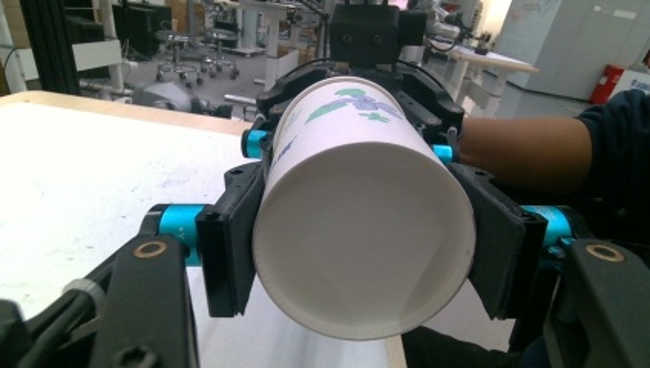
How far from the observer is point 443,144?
17.1cm

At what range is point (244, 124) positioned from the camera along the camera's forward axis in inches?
22.08

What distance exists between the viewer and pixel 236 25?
4495mm

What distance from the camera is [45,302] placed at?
8.14 inches

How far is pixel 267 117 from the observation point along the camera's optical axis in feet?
0.64

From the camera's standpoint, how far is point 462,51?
2.65 meters

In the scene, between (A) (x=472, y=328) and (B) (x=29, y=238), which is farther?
(A) (x=472, y=328)

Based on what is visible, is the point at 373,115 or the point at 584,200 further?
the point at 584,200

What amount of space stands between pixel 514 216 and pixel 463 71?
3.66 m

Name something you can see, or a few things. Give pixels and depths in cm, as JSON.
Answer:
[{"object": "cup", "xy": [361, 230], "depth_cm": 7.8}]

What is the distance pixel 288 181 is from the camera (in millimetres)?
75

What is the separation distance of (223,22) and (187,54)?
2.904ft

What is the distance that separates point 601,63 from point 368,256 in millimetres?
6016

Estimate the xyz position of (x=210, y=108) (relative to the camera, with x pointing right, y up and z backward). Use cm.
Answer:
(-67.1, 44.2, -194.6)

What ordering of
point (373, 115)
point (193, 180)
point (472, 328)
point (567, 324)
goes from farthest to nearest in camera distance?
point (472, 328)
point (193, 180)
point (373, 115)
point (567, 324)

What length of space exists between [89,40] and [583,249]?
9.123 ft

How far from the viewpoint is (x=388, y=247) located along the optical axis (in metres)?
0.08

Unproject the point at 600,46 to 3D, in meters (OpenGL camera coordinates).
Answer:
(3.674, 1.828, -4.412)
